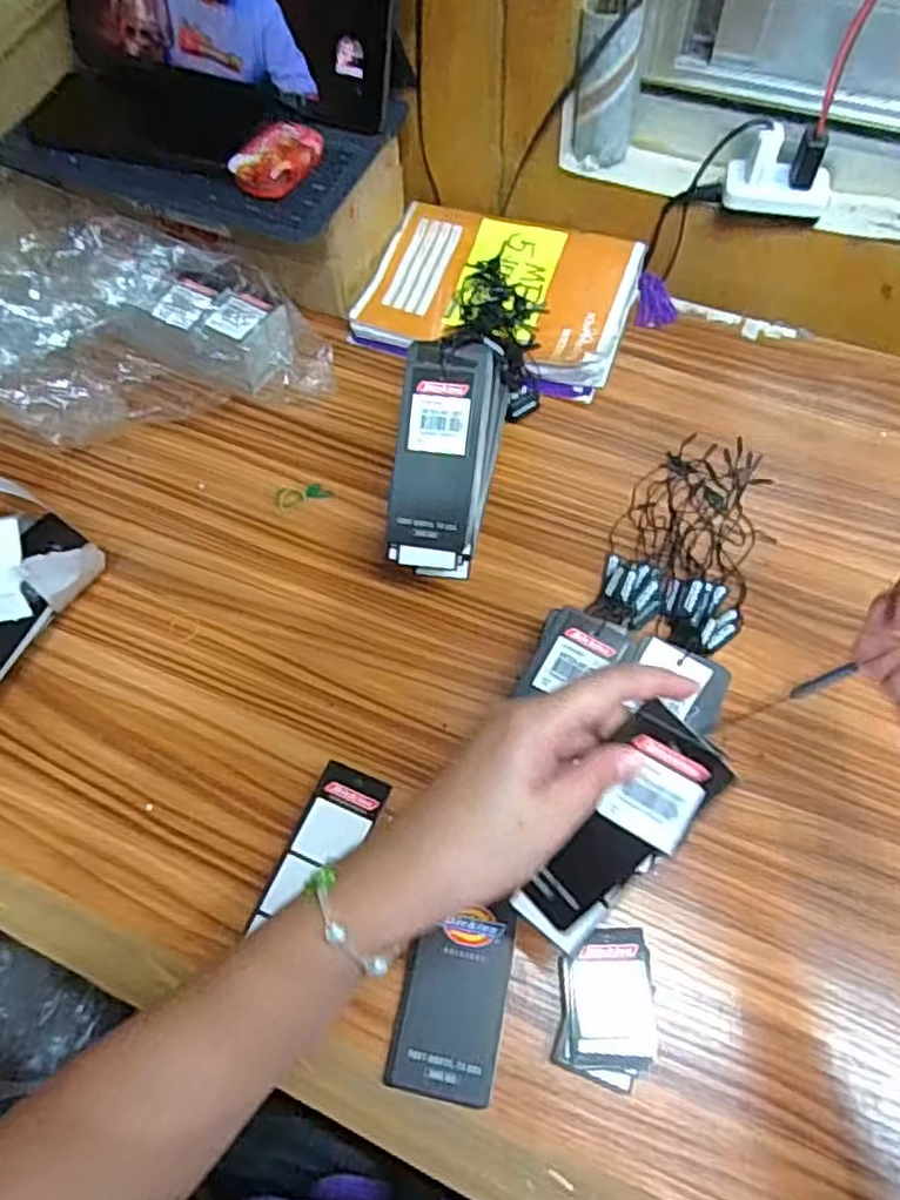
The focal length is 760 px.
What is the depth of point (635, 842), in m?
0.331
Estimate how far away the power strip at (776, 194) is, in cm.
54.6
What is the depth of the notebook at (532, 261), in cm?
61.8
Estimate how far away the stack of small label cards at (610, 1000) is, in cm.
38.2
